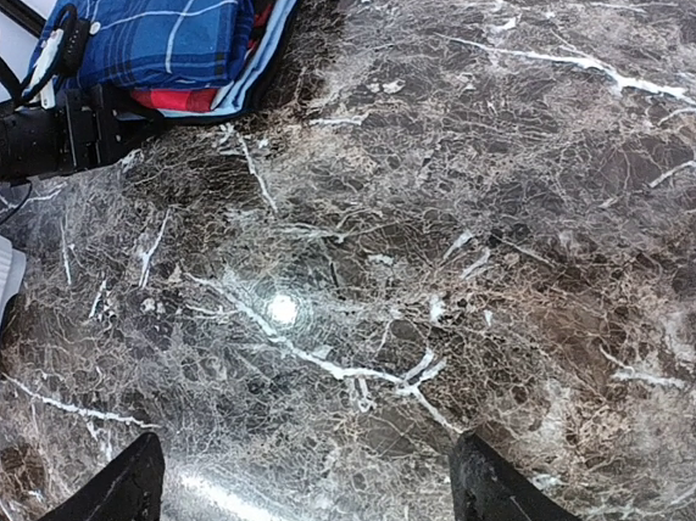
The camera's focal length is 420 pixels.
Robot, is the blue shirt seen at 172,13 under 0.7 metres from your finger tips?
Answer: Yes
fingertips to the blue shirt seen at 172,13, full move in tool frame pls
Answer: 0.106 metres to the left, 0.130 metres up, 0.269 metres forward
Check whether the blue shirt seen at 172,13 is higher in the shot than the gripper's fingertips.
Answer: Yes
